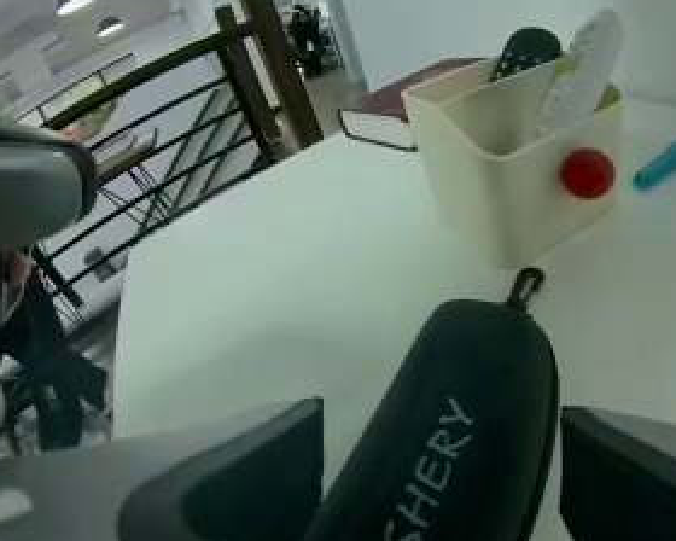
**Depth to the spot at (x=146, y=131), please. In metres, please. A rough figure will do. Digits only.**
1.59

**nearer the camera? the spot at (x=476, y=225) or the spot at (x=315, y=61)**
spot at (x=476, y=225)

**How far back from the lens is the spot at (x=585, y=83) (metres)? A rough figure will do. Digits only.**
0.16

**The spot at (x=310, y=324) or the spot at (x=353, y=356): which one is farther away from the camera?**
spot at (x=310, y=324)

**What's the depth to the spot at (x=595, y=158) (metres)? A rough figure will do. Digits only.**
0.16

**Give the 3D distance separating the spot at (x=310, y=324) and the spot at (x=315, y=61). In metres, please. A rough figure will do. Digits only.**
5.59

